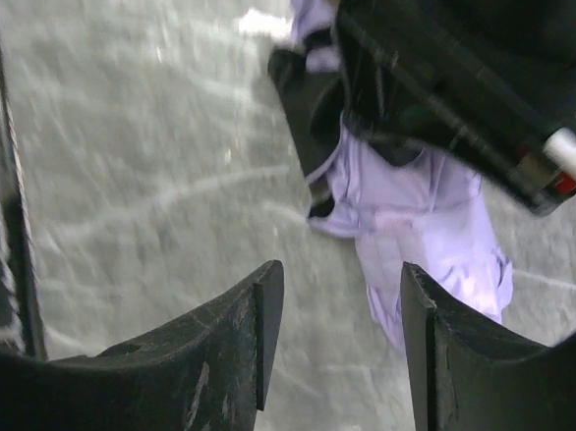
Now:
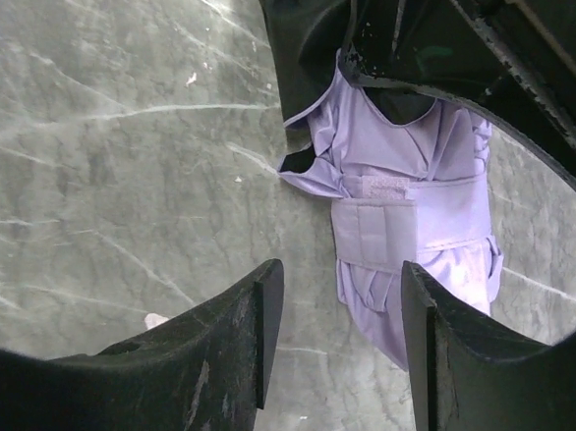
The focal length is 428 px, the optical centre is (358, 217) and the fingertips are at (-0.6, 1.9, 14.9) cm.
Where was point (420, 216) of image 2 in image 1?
[427, 240]
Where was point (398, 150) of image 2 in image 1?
[401, 189]
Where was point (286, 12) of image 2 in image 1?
[295, 93]
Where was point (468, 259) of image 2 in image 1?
[476, 272]
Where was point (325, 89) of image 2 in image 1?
[336, 146]
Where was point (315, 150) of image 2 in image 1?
[333, 197]
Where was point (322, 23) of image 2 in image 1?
[324, 99]
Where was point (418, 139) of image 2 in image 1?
[415, 178]
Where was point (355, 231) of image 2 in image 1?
[376, 260]
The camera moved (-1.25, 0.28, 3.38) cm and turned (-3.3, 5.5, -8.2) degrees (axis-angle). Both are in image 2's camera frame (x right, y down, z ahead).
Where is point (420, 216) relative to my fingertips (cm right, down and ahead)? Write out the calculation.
Match in image 1: (427, 240)
Lens distortion: small
Corrected for the turn = (427, 240) rotated by (3.3, -5.5, 8.2) degrees = (383, 222)
Shift in x = 383 - 420 = -37 px
Pixels from centre = 383 - 358 = 25 px
Depth = (focal length · move right - pixels from centre · move ahead) / shift = (428 · (-1.25) - 25 · 3.38) / (-37) = (-535 - 84.5) / (-37) = -619.5 / (-37) = 16.7 cm
Right of the camera = (x - centre x) · depth / focal length = (420 - 358) · 16.7 / 428 = 2.4 cm
Down from the camera = (y - centre y) · depth / focal length = (216 - 217) · 16.7 / 428 = 0.0 cm
From the fingertips = (right, down, depth) - fingertips = (2.4, 0.0, 16.7) - (-0.6, 1.9, 14.9) = (3.0, -1.9, 1.8) cm
Between the fingers? no
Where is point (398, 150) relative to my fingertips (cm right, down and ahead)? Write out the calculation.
Match in image 1: (401, 189)
Lens distortion: small
Corrected for the turn = (401, 189) rotated by (3.3, -5.5, 8.2) degrees = (365, 168)
Shift in x = 365 - 398 = -33 px
Pixels from centre = 365 - 358 = 7 px
Depth = (focal length · move right - pixels from centre · move ahead) / shift = (428 · (-1.25) - 7 · 3.38) / (-33) = (-535 - 23.66) / (-33) = -558.66 / (-33) = 16.9 cm
Right of the camera = (x - centre x) · depth / focal length = (398 - 358) · 16.9 / 428 = 1.6 cm
Down from the camera = (y - centre y) · depth / focal length = (150 - 217) · 16.9 / 428 = -2.6 cm
From the fingertips = (right, down, depth) - fingertips = (1.6, -2.6, 16.9) - (-0.6, 1.9, 14.9) = (2.2, -4.5, 2.0) cm
Between the fingers? no
